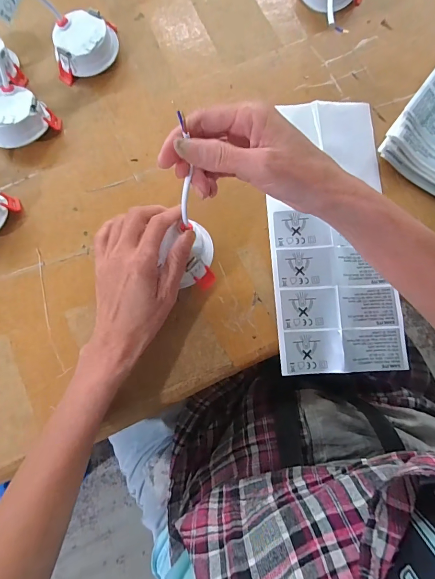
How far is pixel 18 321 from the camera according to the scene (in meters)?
0.35

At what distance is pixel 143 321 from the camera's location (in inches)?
11.41

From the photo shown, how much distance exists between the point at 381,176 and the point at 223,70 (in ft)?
0.72

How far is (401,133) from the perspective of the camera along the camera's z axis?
13.96 inches

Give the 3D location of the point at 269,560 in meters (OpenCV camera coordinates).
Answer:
(0.031, 0.163, 0.214)

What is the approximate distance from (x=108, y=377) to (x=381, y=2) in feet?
1.76

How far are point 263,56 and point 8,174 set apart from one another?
0.32 meters

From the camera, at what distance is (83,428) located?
0.910 ft

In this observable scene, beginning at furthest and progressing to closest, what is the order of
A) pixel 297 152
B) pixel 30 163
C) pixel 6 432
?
pixel 30 163, pixel 6 432, pixel 297 152

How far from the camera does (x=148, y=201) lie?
1.222 feet

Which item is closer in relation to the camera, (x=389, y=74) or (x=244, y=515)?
(x=244, y=515)

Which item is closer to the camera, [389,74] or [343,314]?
[343,314]

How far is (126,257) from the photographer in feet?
0.92

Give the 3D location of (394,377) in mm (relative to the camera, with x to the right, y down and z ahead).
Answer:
(215, 107, 425)

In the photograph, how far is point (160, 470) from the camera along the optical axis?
42.5 cm

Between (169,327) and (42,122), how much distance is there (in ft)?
0.86

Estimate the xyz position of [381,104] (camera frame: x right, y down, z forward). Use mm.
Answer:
(189, -214, 392)

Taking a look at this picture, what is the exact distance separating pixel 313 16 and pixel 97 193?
1.111 feet

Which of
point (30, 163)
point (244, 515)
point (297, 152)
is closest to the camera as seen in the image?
point (297, 152)

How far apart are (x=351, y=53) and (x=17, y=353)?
0.50 metres

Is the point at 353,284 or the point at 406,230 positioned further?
the point at 353,284

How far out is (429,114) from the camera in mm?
360

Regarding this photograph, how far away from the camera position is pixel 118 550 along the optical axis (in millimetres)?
1057
